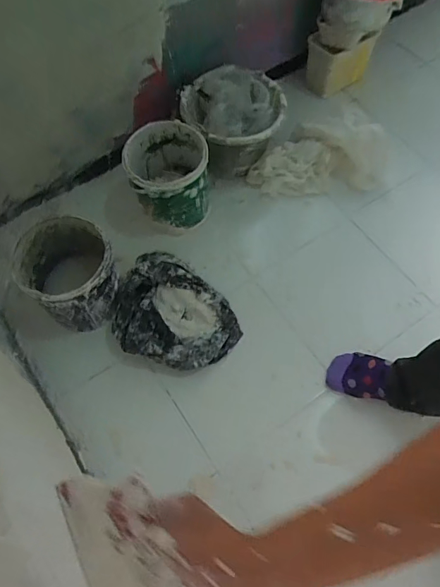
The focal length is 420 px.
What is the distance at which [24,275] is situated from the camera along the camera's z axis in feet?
2.802

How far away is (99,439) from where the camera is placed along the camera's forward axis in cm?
80.6

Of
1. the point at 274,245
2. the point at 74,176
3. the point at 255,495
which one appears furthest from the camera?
the point at 74,176

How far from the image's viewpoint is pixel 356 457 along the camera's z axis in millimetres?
771

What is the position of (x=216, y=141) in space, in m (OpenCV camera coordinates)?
(-0.009, -0.355, 0.978)

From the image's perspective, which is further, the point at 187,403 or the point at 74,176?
the point at 74,176

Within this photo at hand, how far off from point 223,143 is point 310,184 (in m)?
0.252

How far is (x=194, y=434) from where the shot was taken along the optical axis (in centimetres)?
82.0

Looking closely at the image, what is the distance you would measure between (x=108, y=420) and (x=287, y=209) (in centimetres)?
65.1

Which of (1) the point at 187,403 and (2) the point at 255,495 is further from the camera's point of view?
(1) the point at 187,403

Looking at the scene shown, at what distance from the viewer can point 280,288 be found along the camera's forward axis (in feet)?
3.367

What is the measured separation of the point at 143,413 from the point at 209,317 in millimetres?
245

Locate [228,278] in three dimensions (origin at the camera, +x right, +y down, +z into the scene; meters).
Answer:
(0.021, -0.036, 0.996)

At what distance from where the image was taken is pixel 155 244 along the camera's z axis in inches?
40.89

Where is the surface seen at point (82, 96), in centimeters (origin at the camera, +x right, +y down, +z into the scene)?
(-34.2, -48.9, 103.8)

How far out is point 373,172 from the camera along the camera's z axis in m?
1.065

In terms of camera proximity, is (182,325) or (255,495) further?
(182,325)

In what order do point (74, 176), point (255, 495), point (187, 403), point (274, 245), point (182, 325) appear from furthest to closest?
point (74, 176) > point (274, 245) > point (182, 325) > point (187, 403) > point (255, 495)

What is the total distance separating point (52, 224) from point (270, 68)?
939mm

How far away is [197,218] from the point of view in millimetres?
1015

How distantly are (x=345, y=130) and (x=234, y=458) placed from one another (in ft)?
2.599

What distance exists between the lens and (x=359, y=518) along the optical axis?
0.877ft

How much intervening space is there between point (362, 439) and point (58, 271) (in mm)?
728
